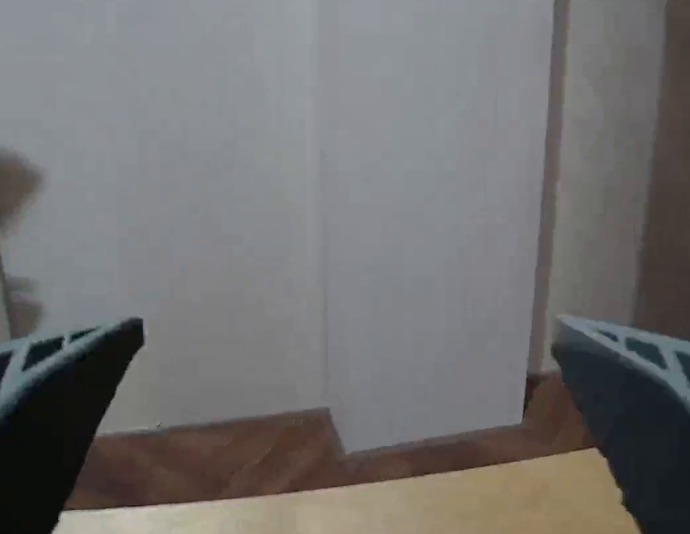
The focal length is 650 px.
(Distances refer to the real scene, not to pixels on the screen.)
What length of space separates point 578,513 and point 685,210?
164.3 cm

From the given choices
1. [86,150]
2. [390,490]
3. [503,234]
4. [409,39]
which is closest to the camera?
[390,490]

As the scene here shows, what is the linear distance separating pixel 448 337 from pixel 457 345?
37 millimetres

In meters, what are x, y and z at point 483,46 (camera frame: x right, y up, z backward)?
(0.310, 0.479, -1.362)

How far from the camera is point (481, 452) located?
1.708 metres

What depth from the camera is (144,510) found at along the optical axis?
0.528 metres

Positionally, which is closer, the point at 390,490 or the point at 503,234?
the point at 390,490

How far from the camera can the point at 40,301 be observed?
1573mm

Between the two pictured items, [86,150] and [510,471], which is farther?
[86,150]

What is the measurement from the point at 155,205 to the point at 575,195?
3.715 ft

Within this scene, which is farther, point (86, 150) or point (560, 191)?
point (560, 191)

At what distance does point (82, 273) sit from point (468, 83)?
1025 millimetres

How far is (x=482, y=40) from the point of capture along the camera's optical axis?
1.356m

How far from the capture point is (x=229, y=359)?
1.741 m

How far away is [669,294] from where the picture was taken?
6.532 feet

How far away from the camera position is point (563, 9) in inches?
61.21

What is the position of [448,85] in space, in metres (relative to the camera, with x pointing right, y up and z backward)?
(0.232, 0.394, -1.383)

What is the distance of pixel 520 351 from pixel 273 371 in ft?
2.152

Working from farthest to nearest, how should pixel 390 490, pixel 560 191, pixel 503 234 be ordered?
pixel 560 191 → pixel 503 234 → pixel 390 490

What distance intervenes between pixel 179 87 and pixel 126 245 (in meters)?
0.409

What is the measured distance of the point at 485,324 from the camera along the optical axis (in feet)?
5.423

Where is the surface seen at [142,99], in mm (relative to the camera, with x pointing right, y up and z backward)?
(-466, 371, -1424)

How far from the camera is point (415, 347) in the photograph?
5.379 feet
